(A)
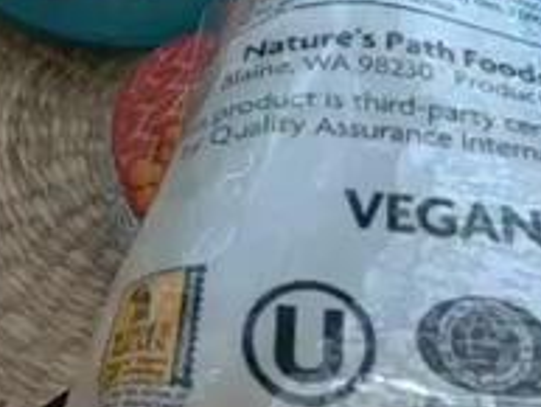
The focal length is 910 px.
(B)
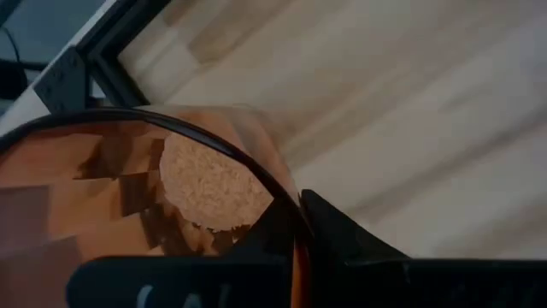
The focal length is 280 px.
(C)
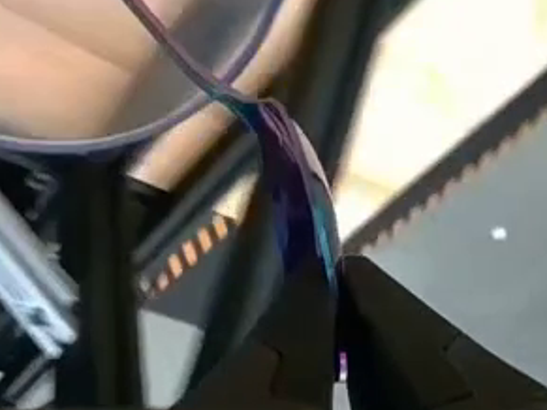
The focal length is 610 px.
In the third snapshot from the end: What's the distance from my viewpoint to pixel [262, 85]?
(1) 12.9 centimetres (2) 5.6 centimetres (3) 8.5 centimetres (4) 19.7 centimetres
(3) 8.5 centimetres
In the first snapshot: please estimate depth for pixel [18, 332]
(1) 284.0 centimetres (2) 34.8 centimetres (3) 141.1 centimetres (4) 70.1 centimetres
(2) 34.8 centimetres
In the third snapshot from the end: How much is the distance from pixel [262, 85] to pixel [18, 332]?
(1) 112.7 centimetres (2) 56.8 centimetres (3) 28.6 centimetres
(3) 28.6 centimetres
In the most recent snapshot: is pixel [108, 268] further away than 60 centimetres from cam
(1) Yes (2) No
(2) No
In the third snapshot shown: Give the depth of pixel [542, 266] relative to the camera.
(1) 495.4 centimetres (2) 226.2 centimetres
(2) 226.2 centimetres
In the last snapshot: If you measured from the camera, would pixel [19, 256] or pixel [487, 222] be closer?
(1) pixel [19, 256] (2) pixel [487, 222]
(1) pixel [19, 256]
